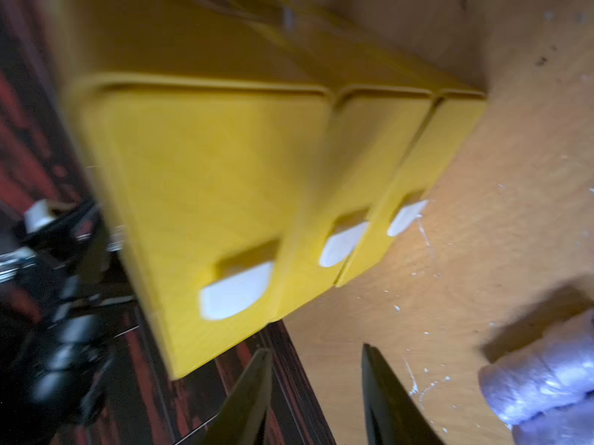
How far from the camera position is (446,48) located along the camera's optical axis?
0.600 ft

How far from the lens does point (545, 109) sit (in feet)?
0.48

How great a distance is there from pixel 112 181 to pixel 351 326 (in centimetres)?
36.5

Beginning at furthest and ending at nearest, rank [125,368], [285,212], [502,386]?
[125,368]
[502,386]
[285,212]

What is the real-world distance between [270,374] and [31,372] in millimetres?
254

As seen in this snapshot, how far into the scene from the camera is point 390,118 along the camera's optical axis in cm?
11.6

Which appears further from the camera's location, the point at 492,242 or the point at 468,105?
the point at 492,242

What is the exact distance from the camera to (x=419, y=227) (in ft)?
0.78

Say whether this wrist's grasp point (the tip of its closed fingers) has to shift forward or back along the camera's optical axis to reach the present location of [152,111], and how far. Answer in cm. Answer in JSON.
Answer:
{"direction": "back", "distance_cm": 3.3}

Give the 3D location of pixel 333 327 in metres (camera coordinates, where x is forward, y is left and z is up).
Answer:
(0.412, -0.062, -0.162)

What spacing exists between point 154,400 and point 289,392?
28.1 cm

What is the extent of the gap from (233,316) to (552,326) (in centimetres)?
22.5

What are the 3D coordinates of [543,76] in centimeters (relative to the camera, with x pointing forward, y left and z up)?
(14.4, -15.2, 8.4)

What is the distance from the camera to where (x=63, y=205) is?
0.744 ft

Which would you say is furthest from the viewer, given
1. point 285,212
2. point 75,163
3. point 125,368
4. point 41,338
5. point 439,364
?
point 125,368

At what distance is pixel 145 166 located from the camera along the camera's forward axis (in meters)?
0.07

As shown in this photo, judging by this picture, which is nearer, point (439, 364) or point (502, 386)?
point (502, 386)

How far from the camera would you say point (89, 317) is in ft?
0.75

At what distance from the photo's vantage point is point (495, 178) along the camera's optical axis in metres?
0.18

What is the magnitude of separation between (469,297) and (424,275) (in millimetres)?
42

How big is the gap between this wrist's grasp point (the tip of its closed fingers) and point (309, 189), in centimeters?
6.8

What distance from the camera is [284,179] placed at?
10.3 cm

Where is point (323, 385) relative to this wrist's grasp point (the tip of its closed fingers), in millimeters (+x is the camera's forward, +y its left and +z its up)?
(404, -49, -255)

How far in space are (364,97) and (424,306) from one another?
0.23 metres

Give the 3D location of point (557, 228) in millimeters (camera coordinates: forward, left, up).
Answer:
(156, -173, -4)

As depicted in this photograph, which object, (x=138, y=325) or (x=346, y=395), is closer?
(x=346, y=395)

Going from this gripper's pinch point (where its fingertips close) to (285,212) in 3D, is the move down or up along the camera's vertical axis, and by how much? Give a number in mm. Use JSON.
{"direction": "up", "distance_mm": 54}
